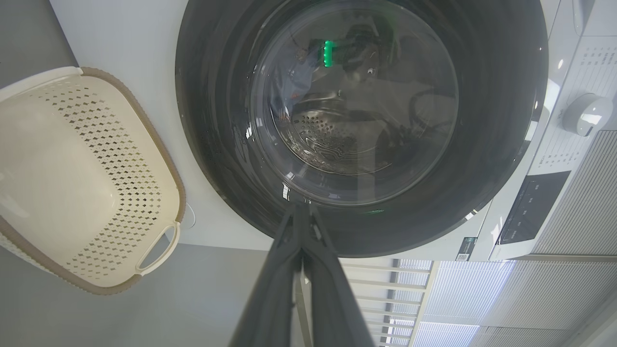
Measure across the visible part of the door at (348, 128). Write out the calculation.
Actual span ≈ 44.1 cm
Opposite edges: (184, 128), (526, 128)
Span in pixels = 526 - 184 = 342 px
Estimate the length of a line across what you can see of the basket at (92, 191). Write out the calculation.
Actual span ≈ 29.2 cm
Opposite edges: (92, 69), (92, 292)
Span in pixels = 292 - 69 = 223 px
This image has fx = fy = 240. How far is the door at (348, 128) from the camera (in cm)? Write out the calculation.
Depth = focal length * actual span / span in pixels = 240 * 44.1 / 342 = 30.9 cm
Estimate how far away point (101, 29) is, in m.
0.329
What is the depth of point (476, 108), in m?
0.282
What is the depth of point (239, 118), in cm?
34.4
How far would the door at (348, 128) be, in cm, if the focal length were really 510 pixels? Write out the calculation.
Depth = focal length * actual span / span in pixels = 510 * 44.1 / 342 = 65.8 cm
